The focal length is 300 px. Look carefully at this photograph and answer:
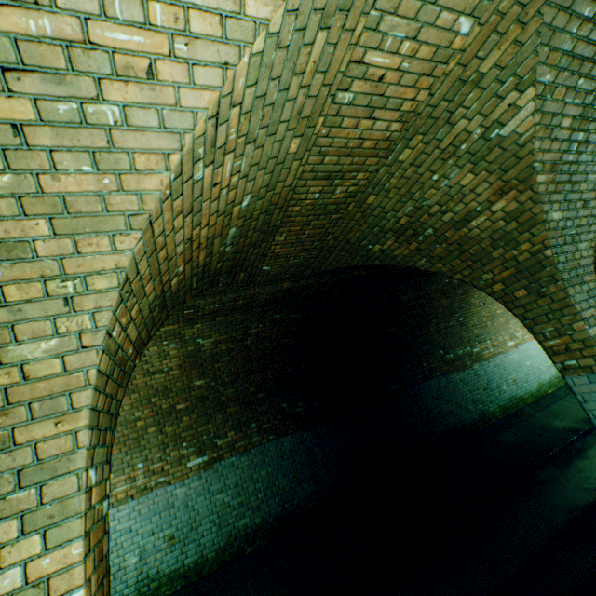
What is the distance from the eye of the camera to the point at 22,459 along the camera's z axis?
1348 mm

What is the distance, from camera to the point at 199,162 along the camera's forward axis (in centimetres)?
170

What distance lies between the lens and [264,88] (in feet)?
5.54

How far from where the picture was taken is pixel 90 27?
116 centimetres

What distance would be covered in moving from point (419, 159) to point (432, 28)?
1.16 meters

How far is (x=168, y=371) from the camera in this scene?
18.7ft

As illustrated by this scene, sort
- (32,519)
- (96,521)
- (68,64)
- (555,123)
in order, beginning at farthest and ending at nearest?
(555,123), (96,521), (32,519), (68,64)

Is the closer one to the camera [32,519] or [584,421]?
[32,519]

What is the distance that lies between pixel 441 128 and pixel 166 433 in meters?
6.45

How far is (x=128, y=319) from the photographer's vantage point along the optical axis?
1.84 m

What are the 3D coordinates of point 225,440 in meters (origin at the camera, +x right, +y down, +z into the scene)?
(-1.48, 2.93, 6.12)

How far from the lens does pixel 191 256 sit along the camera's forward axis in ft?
8.16

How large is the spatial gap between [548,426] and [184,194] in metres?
10.6

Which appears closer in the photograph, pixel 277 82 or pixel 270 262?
pixel 277 82

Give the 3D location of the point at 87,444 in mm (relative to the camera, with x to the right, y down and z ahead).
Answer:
(-1034, 719, 1461)

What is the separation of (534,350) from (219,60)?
40.8ft

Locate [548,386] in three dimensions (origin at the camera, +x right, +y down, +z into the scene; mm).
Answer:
(8152, 2889, 9680)

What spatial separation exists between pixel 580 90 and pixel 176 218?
345cm

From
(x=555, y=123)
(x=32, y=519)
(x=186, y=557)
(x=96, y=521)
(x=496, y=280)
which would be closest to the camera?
(x=32, y=519)

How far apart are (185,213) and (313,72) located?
3.88ft

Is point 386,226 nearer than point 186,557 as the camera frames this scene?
Yes

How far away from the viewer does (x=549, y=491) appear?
5.59 metres

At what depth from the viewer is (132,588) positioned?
4887mm
